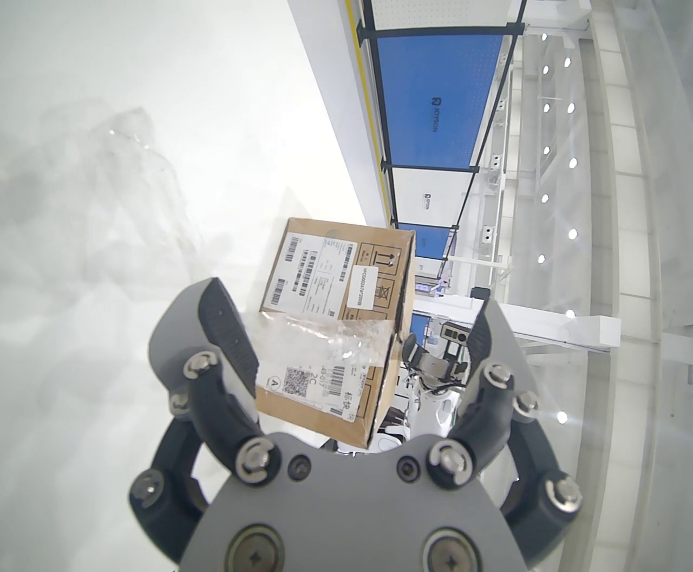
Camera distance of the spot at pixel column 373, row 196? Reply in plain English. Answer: As far as I can tell, the spot at pixel column 373, row 196 is 3.178 m from the camera.
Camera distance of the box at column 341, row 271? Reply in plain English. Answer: As far as I can tell, the box at column 341, row 271 is 0.304 m from the camera.
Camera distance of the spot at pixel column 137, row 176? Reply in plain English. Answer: As far as I can tell, the spot at pixel column 137, row 176 is 0.159 m from the camera.
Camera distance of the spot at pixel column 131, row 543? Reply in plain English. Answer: As far as I can tell, the spot at pixel column 131, row 543 is 0.188 m from the camera.
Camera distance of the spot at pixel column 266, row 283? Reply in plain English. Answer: As far as I can tell, the spot at pixel column 266, row 283 is 0.318 m from the camera.
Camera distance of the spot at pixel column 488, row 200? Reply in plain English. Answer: As far as I can tell, the spot at pixel column 488, row 200 is 6.233 m from the camera.
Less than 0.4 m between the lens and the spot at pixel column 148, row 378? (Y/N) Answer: Y.
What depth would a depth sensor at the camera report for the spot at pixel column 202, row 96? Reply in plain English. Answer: The range from the camera to the spot at pixel column 202, row 96 is 0.190 m.
